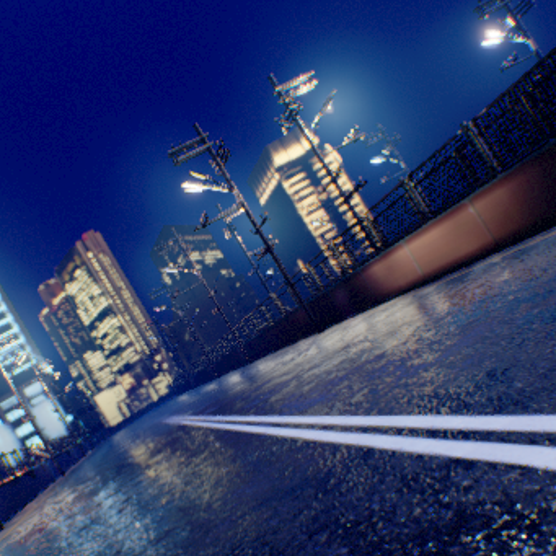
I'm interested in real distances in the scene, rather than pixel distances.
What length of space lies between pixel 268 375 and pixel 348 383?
8.55m

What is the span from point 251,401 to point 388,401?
20.7ft

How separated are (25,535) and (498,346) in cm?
1007

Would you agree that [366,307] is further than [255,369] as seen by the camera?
No

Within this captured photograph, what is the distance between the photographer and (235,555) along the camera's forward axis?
9.28 ft

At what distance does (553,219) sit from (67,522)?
33.9 feet

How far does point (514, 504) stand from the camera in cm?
192

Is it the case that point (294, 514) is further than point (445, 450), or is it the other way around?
point (294, 514)

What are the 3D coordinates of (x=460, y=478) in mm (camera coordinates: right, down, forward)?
(805, 909, 2340)

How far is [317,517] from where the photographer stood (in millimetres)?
2748

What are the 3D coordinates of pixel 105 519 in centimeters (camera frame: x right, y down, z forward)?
(-229, 321, 639)

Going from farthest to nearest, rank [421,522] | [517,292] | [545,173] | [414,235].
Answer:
[414,235] > [545,173] > [517,292] > [421,522]

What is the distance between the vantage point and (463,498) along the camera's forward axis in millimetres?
2154

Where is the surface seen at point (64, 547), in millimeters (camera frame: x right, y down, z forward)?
(-2719, 3433, 6052)

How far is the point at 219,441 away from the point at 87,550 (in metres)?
2.72

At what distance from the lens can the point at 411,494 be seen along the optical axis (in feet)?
7.98

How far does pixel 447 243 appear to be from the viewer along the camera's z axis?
13221 mm

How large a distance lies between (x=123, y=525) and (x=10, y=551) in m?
5.02

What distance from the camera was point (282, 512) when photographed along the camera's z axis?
3.10 meters

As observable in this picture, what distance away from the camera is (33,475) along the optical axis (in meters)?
25.1

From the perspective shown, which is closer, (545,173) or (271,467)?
(271,467)

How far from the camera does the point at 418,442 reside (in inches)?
121

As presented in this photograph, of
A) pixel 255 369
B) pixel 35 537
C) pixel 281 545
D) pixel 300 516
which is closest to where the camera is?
pixel 281 545
